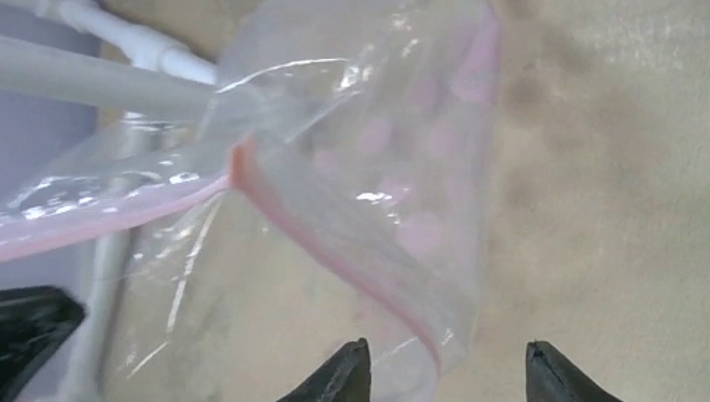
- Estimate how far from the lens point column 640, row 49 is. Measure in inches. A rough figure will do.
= 12
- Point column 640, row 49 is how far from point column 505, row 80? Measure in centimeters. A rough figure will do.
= 8
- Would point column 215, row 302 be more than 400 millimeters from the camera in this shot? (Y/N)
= Y
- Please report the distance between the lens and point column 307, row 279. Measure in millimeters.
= 466
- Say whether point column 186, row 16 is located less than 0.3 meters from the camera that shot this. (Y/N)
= N
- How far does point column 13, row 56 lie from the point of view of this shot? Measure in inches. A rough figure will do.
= 13
